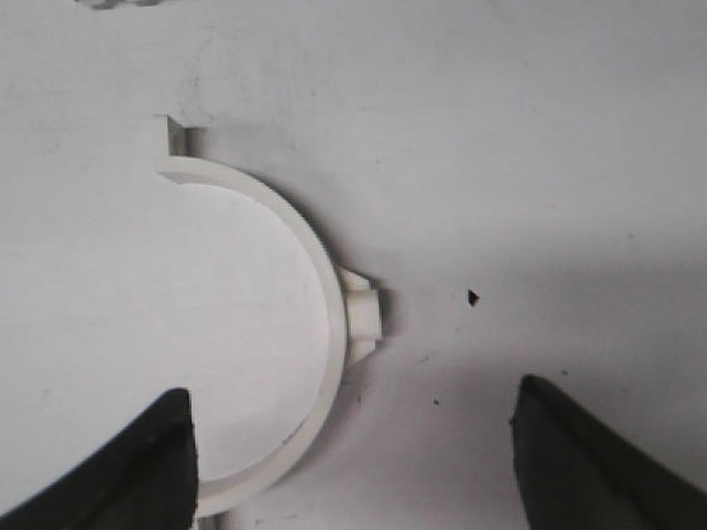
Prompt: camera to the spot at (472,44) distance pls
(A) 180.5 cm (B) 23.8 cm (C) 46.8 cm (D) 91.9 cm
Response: (B) 23.8 cm

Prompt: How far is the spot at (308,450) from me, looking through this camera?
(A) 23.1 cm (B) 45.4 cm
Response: (A) 23.1 cm

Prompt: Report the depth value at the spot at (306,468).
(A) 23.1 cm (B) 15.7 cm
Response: (A) 23.1 cm

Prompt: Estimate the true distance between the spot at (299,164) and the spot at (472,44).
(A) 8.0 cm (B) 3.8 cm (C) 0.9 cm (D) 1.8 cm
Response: (A) 8.0 cm

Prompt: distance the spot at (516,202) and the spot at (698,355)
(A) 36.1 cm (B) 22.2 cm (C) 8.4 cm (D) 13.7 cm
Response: (C) 8.4 cm

